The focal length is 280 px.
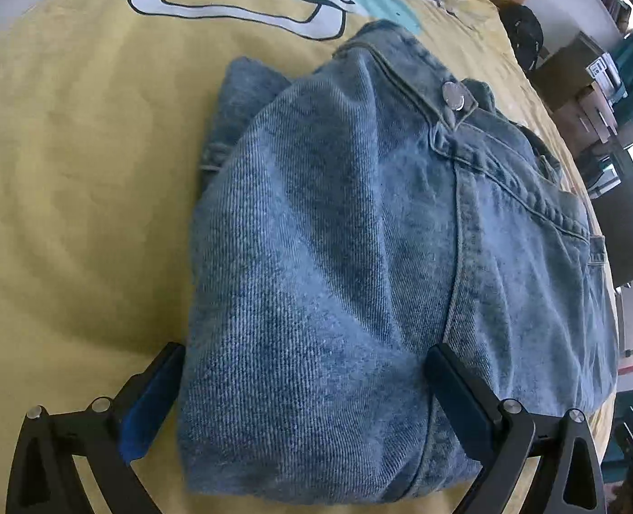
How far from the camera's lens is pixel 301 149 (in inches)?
3.85

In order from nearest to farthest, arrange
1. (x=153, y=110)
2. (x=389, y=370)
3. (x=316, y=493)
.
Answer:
(x=316, y=493) < (x=389, y=370) < (x=153, y=110)

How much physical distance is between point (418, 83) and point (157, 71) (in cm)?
14.8

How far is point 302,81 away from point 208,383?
0.119m

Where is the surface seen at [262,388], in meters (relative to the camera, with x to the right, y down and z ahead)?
(-0.015, 0.036, 0.069)

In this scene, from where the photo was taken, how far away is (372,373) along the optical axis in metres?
0.087

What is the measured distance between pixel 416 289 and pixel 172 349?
95 mm

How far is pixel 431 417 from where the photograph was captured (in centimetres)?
9.0

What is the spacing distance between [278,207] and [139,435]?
85 millimetres

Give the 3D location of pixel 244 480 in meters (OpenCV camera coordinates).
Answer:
(-0.022, 0.071, 0.066)

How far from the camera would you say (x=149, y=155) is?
0.105 meters

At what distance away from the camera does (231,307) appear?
7.3 cm

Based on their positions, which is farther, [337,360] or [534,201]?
[534,201]

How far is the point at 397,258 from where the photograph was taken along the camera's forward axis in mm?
110

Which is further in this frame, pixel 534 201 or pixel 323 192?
pixel 534 201

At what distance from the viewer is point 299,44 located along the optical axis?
164mm

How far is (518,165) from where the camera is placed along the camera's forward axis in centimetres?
16.6
